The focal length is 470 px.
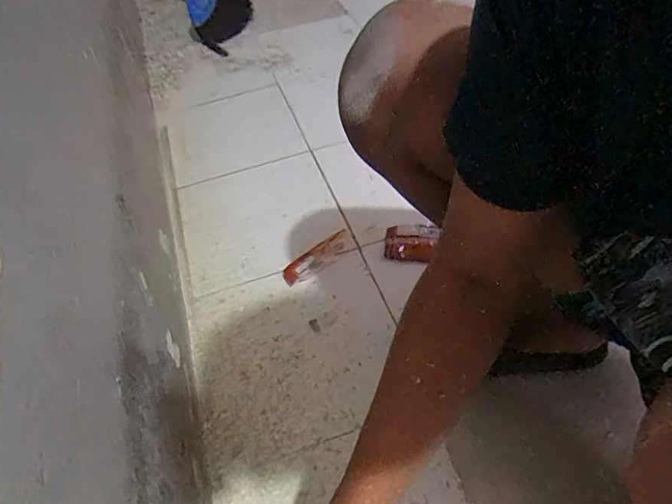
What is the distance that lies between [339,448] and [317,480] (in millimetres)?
48

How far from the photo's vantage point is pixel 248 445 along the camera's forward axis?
621 mm

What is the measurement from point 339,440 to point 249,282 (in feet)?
1.054

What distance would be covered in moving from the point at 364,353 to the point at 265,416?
17.0 centimetres

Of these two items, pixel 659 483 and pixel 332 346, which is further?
pixel 332 346

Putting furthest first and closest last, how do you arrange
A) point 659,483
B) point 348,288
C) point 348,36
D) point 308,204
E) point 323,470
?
point 348,36, point 308,204, point 348,288, point 323,470, point 659,483

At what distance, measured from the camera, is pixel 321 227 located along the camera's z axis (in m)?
0.880

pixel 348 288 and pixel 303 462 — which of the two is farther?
pixel 348 288

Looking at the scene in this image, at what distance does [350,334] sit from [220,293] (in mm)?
246

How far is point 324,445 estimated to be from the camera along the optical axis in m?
0.616

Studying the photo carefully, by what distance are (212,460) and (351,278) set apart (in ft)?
1.172

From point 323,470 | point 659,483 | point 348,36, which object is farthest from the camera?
point 348,36

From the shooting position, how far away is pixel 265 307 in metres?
0.777

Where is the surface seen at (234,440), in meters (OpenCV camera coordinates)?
(-0.139, 0.258, 0.627)

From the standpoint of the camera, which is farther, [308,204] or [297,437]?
[308,204]

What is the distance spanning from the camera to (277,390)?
26.55 inches

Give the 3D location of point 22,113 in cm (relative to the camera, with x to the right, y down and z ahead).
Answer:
(-47.1, -20.8, 68.2)

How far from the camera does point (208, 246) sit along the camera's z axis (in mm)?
886

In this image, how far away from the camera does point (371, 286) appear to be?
0.787m

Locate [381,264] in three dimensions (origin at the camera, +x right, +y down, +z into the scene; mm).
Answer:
(79, 23, 818)

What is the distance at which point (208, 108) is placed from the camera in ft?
4.185

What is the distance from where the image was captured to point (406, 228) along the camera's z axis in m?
0.867

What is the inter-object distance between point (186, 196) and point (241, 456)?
0.590 meters
